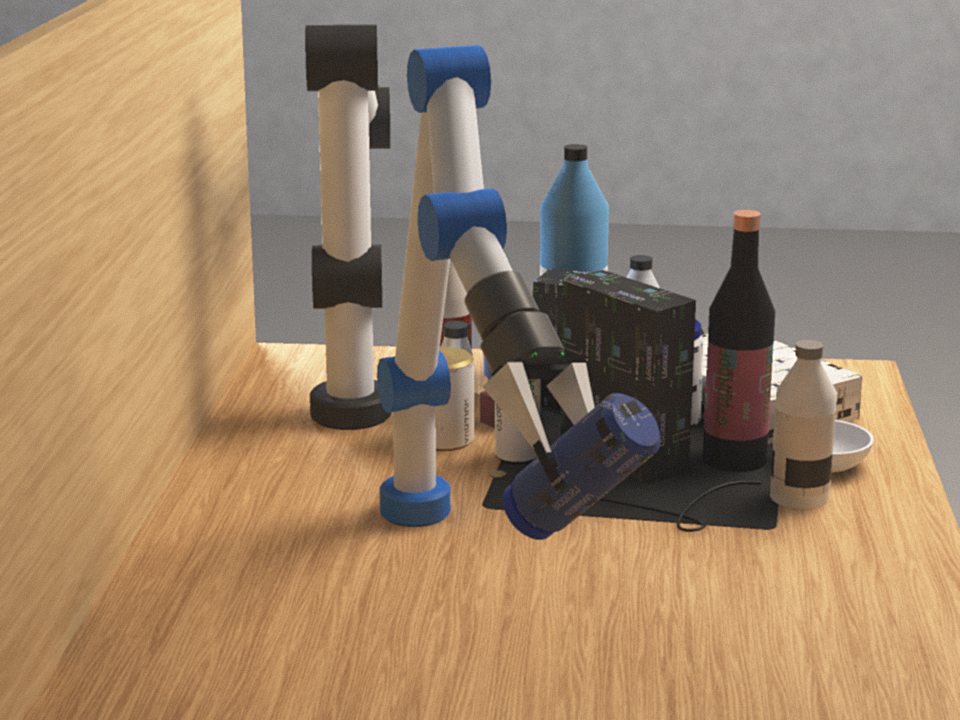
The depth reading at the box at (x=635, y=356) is 2.06 meters.
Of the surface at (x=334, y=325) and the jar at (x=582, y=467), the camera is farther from the surface at (x=334, y=325).
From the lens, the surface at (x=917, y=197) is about 5.61 meters away.
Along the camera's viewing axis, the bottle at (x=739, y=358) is 2.07 meters out.
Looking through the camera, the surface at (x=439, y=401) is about 1.95 meters away.
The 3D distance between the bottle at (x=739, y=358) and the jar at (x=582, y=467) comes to 0.62 meters.
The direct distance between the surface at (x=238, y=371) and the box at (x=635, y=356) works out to 0.63 meters.
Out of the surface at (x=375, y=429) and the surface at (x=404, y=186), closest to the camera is the surface at (x=375, y=429).
